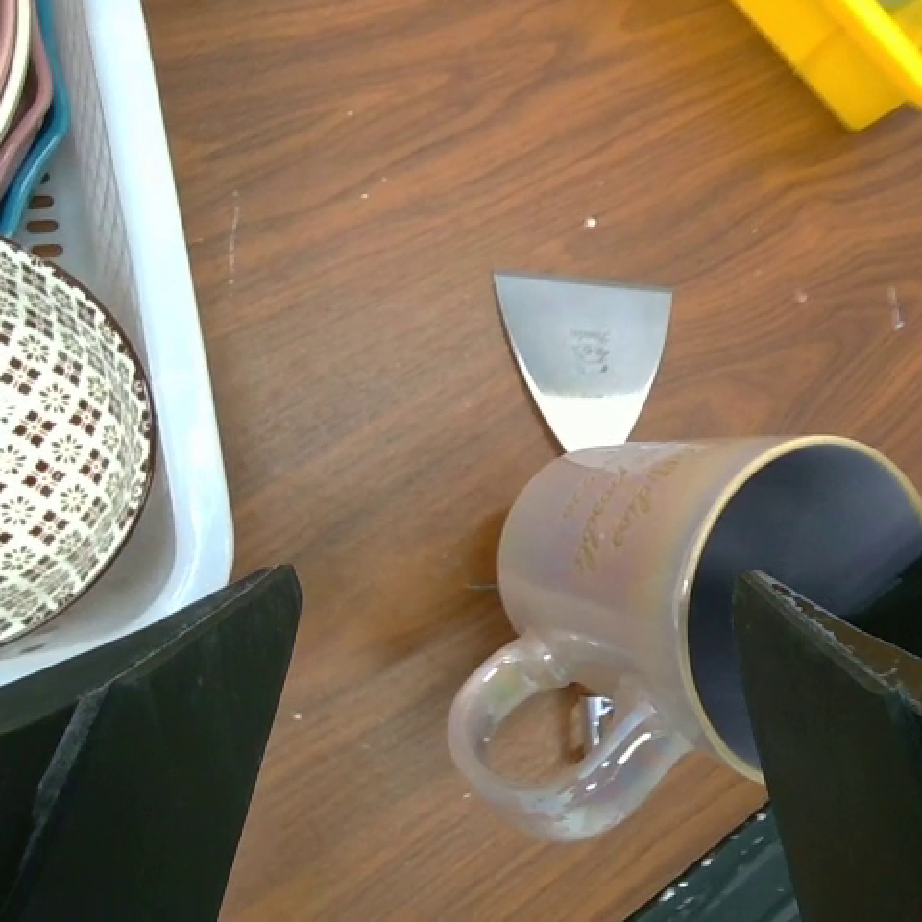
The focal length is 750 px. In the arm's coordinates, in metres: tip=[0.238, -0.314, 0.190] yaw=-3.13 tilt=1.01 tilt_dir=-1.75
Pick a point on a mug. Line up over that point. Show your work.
Mug: pixel (629, 542)
Where the gripper would land: (405, 582)
Error right in the picture ≈ 0.037 m
Error up in the picture ≈ 0.011 m
Picture right, in the arm's axes = (cos(yaw), sin(yaw)) = (cos(-3.13), sin(-3.13)) = (-1.000, -0.012)
Picture up, in the arm's axes = (-sin(yaw), cos(yaw)) = (0.012, -1.000)
Move = error right × picture right + error up × picture up = 0.037 × (-1.000, -0.012) + 0.011 × (0.012, -1.000) = (-0.037, -0.011) m
Target = tip + move = (0.238, -0.314) + (-0.037, -0.011) = (0.201, -0.325) m
Distance to move = √((-0.037)² + (-0.011)²) = 0.039 m
Lined up before moving (within 0.02 m)? 0.039 ≥ 0.02, so no
